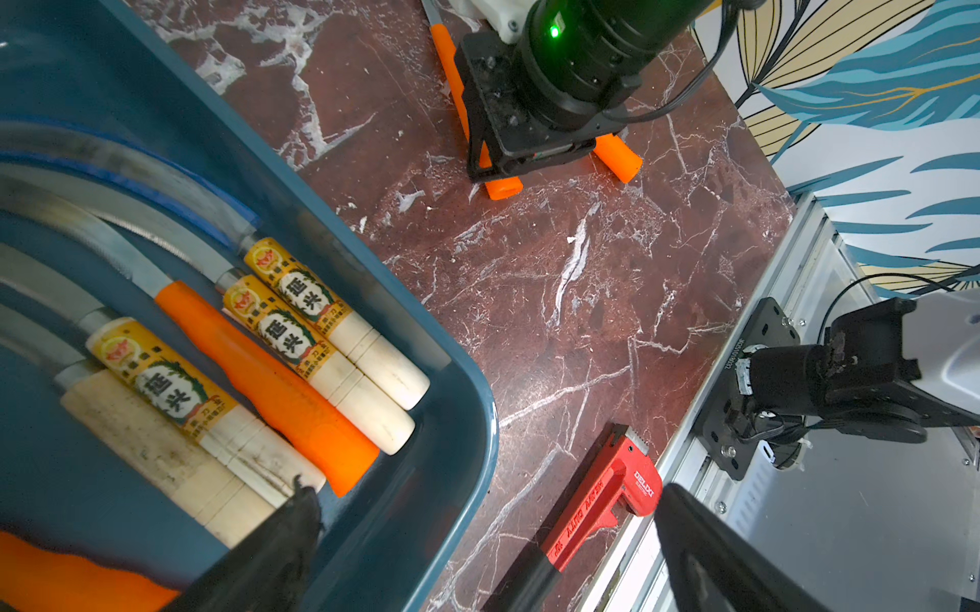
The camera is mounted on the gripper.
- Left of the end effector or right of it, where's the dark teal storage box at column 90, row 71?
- Hmm, left.
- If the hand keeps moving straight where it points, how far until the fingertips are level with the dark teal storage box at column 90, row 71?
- It's 0.161 m.
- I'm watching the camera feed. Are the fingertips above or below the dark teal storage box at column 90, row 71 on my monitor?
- In the photo, the fingertips are below the dark teal storage box at column 90, row 71.
